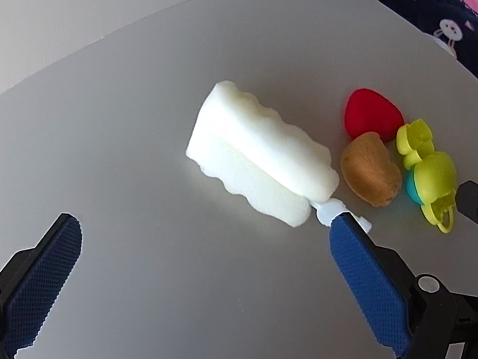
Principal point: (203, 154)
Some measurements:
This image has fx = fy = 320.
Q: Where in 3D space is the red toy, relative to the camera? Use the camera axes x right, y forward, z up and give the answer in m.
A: (0.112, 0.197, 0.019)
